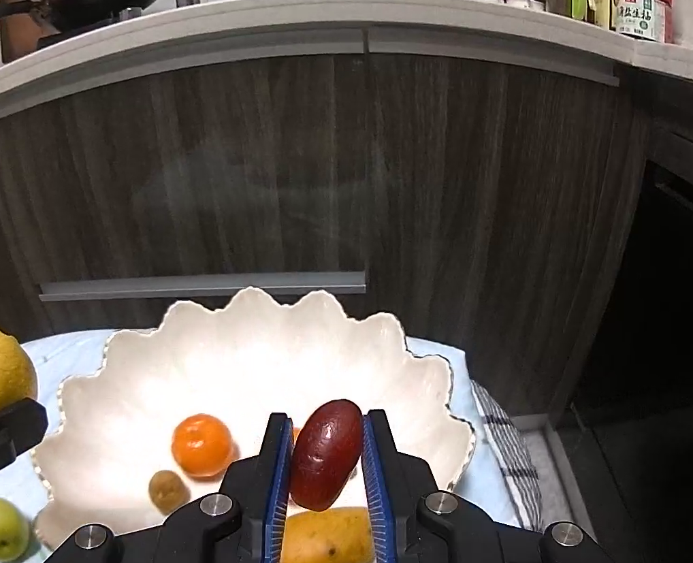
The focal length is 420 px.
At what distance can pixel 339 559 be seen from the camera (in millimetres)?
185

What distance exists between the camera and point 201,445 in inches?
9.97

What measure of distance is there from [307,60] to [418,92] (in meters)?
0.140

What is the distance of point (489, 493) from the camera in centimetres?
24.6

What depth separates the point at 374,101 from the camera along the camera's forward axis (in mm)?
488

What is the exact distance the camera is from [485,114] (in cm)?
49.3

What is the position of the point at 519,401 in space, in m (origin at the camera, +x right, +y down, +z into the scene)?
(0.353, 0.237, 0.775)

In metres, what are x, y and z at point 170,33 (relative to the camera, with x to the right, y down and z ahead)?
(-0.204, -0.303, 0.409)

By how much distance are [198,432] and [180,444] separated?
1.5cm

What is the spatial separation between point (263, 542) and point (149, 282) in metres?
0.629

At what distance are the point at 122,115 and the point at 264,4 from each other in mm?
239

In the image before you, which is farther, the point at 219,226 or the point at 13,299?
the point at 13,299

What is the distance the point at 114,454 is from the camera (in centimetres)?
26.0

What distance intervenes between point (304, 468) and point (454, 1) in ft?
1.639

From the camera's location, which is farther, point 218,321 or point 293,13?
point 293,13

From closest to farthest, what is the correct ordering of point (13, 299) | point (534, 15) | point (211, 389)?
point (211, 389) → point (534, 15) → point (13, 299)

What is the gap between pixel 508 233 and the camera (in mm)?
583

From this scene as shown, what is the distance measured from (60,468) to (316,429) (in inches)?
8.84

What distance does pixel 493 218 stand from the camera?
0.572 m

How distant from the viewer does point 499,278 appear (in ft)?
2.046

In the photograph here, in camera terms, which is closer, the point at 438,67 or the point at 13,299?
the point at 438,67

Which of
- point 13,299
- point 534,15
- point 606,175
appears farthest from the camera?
point 13,299

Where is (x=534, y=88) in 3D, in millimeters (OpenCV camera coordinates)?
(247, -256, 471)
